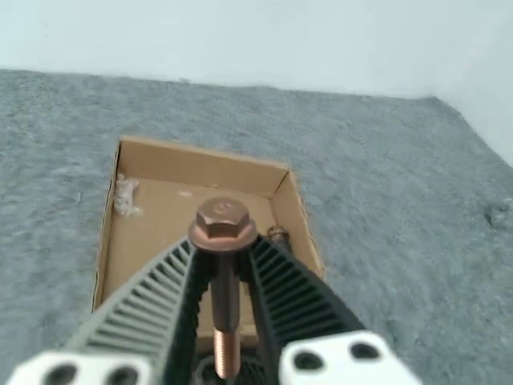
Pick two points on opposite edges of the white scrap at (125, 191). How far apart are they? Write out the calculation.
Real size ≈ 3.4 cm
Endpoints: (123, 175), (129, 216)
Size in the image = sqrt((129 - 123)^2 + (216 - 175)^2) = 41 px
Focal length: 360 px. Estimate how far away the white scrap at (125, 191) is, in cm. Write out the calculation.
Depth = focal length * real size / size in the image = 360 * 3.4 / 41 = 29.9 cm
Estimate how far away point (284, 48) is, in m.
0.48
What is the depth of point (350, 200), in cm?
40.4
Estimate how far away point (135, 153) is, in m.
0.30
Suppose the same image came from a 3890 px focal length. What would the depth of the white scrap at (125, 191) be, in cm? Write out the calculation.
Depth = focal length * real size / size in the image = 3890 * 3.4 / 41 = 322.6 cm
